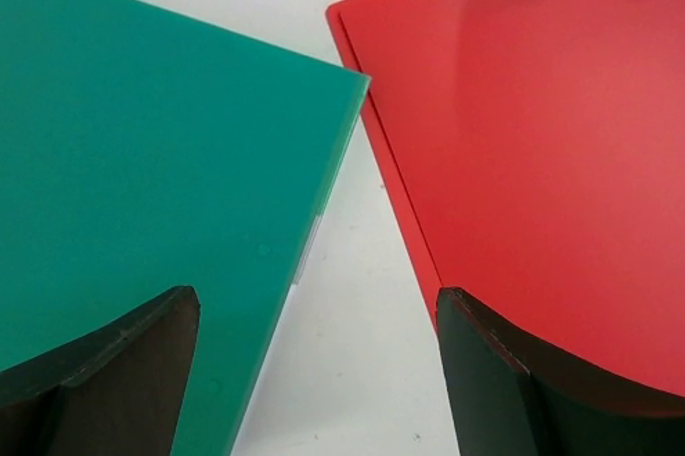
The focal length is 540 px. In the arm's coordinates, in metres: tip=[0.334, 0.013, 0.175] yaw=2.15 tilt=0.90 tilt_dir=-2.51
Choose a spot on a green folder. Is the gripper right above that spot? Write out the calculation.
Green folder: at (126, 177)
Where the gripper would land: (346, 269)
Error right in the picture ≈ -0.131 m
Error up in the picture ≈ 0.056 m
Picture right, in the arm's axes = (cos(yaw), sin(yaw)) = (cos(2.15), sin(2.15)) = (-0.547, 0.837)
Picture up, in the arm's axes = (-sin(yaw), cos(yaw)) = (-0.837, -0.547)
Move = error right × picture right + error up × picture up = -0.131 × (-0.547, 0.837) + 0.056 × (-0.837, -0.547) = (0.025, -0.140) m
New position = tip + move = (0.334, 0.013) + (0.025, -0.140) = (0.359, -0.127) m
Distance to move = √(0.025² + (-0.140)²) = 0.142 m
Lined up (within 0.02 m)? 0.142 ≥ 0.02, so no
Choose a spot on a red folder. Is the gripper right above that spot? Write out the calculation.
Red folder: at (581, 136)
Where the gripper would land: (346, 269)
Error right in the picture ≈ 0.135 m
Error up in the picture ≈ 0.077 m
Picture right, in the arm's axes = (cos(yaw), sin(yaw)) = (cos(2.15), sin(2.15)) = (-0.547, 0.837)
Picture up, in the arm's axes = (-sin(yaw), cos(yaw)) = (-0.837, -0.547)
Move = error right × picture right + error up × picture up = 0.135 × (-0.547, 0.837) + 0.077 × (-0.837, -0.547) = (-0.138, 0.071) m
New position = tip + move = (0.334, 0.013) + (-0.138, 0.071) = (0.196, 0.084) m
Distance to move = √((-0.138)² + 0.071²) = 0.155 m
Lined up (within 0.02 m)? 0.155 ≥ 0.02, so no
